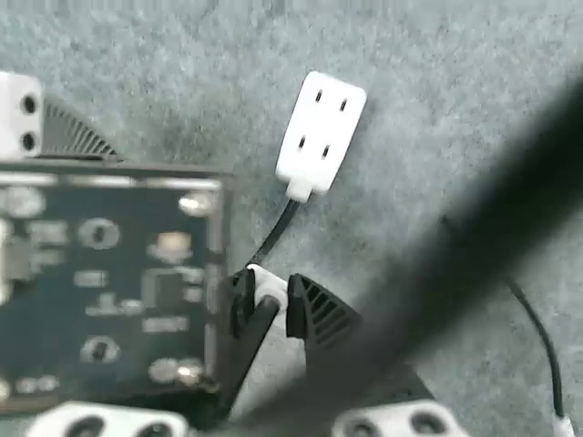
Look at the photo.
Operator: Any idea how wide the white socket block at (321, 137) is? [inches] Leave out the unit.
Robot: 1.2
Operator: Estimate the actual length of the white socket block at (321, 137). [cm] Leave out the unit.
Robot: 5.9
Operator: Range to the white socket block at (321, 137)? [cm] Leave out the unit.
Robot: 19.0
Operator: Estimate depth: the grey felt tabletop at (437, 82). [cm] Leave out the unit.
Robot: 21.1
